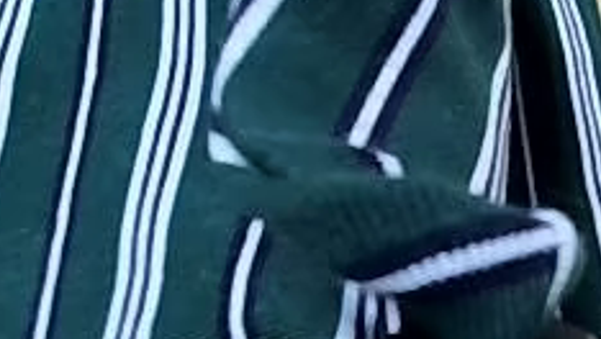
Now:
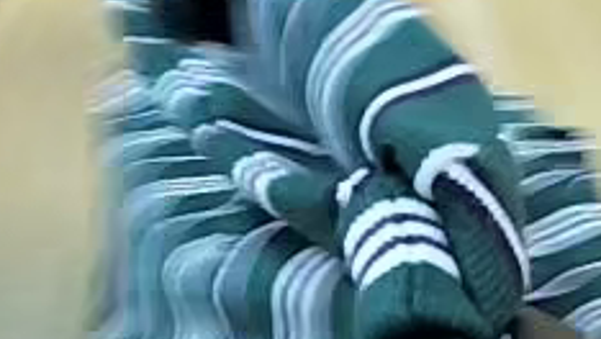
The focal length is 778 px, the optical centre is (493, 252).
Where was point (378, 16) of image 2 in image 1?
moved
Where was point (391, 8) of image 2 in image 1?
moved
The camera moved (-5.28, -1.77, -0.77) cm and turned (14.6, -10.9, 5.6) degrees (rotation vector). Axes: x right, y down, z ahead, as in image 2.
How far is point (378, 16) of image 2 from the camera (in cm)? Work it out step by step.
Match in image 1: it moved, so can't triangulate
Depth ≈ 12.4 cm
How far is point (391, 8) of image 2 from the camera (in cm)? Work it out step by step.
Match in image 1: it moved, so can't triangulate
Depth ≈ 12.4 cm
